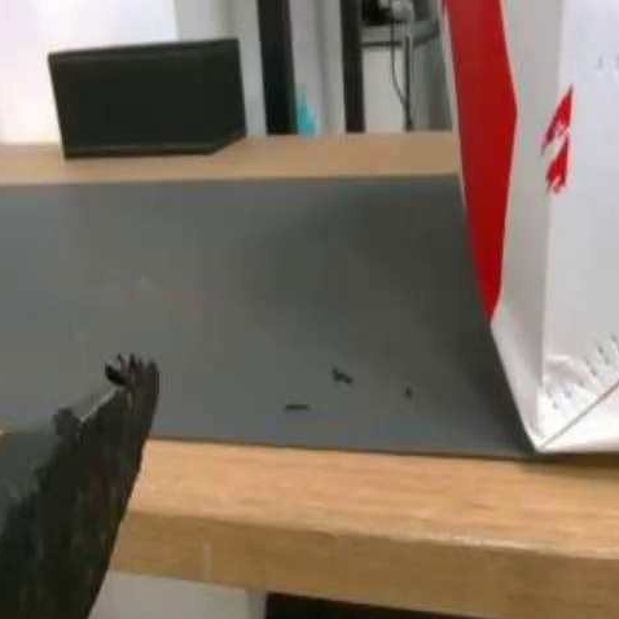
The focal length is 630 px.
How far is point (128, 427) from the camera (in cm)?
11.3
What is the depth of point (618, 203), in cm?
21.2
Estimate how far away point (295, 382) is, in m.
0.31
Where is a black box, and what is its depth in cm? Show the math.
Position in the image: (143, 100)
Edge pixels: (58, 108), (242, 93)
Apparent span = sqrt((242 - 58)^2 + (108 - 93)^2) = 185 px
Physical span: about 22.8 cm
Depth = focal length * physical span / apparent span = 630 * 22.8 / 185 = 77.6 cm
